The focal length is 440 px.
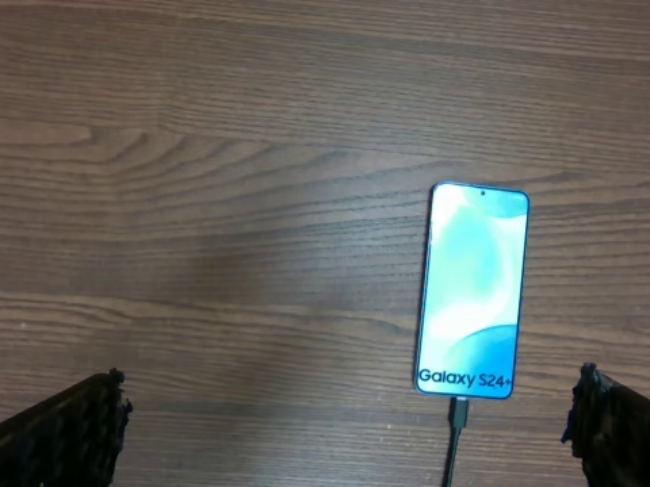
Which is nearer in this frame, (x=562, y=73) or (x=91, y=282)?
(x=91, y=282)

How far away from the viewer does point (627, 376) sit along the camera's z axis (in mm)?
339

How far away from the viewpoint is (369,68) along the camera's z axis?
0.335 m

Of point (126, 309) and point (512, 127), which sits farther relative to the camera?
point (512, 127)

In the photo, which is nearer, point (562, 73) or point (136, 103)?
point (136, 103)

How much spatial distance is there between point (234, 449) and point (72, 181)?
0.226 metres

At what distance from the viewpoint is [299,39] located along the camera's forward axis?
33.2cm

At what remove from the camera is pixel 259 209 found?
326mm

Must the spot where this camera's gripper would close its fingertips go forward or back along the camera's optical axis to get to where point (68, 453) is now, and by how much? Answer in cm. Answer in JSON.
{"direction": "back", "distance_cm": 1.7}

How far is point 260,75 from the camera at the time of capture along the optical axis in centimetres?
33.0

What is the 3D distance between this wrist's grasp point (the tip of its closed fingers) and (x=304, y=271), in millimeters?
232

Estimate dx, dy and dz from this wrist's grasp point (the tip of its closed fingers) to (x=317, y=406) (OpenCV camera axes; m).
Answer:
(-0.006, 0.086, 0.228)

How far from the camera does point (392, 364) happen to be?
12.89 inches

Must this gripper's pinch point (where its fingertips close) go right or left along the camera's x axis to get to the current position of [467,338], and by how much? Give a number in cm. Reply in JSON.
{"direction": "right", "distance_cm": 10.5}

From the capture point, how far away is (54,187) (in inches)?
12.48

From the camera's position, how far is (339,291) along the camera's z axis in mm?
327

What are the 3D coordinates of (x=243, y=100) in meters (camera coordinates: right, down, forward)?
(-0.061, -0.106, 0.328)

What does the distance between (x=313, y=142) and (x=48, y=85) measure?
196 mm

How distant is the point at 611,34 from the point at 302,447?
404mm

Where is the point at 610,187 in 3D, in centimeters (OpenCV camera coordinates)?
(22.7, -4.5, 34.3)

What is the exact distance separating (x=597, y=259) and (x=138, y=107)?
0.369 metres

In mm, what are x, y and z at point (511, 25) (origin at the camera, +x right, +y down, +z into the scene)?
(147, -173, 343)

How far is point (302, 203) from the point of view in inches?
12.90

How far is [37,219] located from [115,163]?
68 mm

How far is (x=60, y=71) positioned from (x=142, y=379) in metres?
0.231
